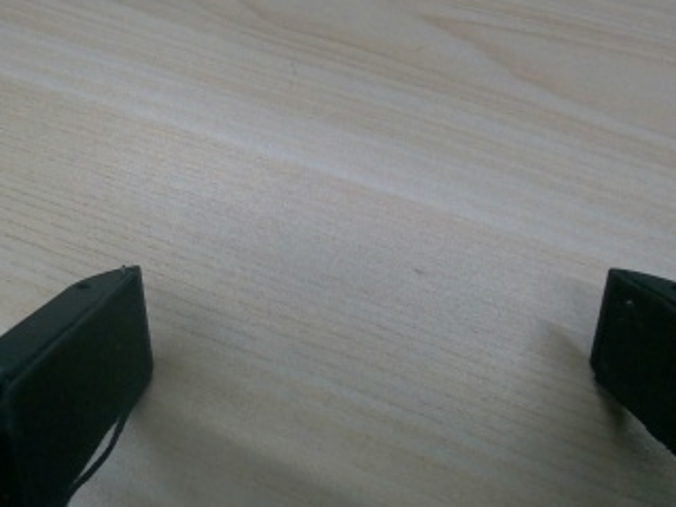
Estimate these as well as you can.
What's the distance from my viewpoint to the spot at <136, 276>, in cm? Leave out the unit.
7.9
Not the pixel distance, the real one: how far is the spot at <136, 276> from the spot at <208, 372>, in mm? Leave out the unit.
29
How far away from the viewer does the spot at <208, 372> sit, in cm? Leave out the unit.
9.7
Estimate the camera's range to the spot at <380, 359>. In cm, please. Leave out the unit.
9.9
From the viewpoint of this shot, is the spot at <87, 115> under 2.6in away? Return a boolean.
False
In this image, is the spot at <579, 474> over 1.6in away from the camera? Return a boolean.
True
